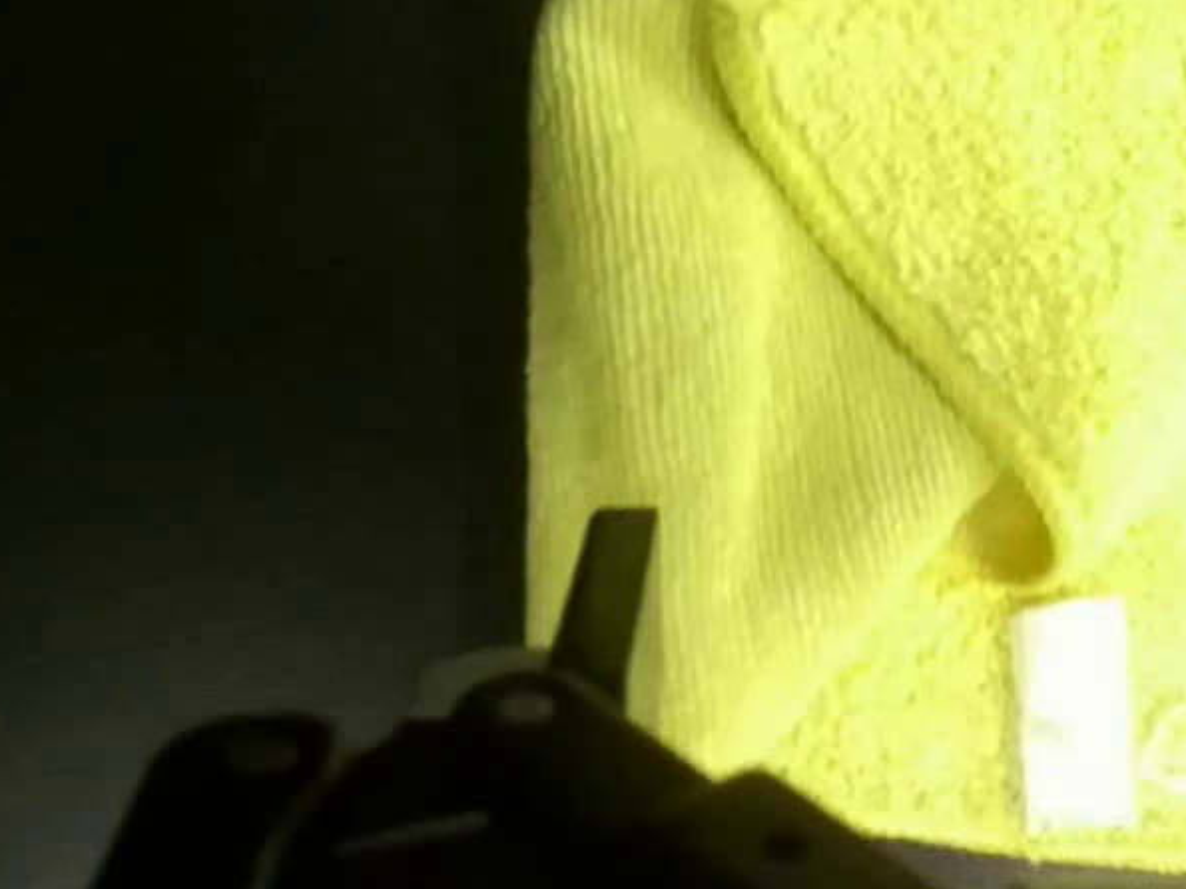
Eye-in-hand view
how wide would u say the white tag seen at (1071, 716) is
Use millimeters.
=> Approx. 19mm.
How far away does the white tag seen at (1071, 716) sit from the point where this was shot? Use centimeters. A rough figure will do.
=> Approx. 23cm.
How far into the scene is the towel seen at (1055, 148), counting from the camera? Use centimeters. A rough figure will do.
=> Approx. 21cm.
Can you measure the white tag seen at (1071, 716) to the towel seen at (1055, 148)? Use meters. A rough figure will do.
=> Approx. 0.09m.
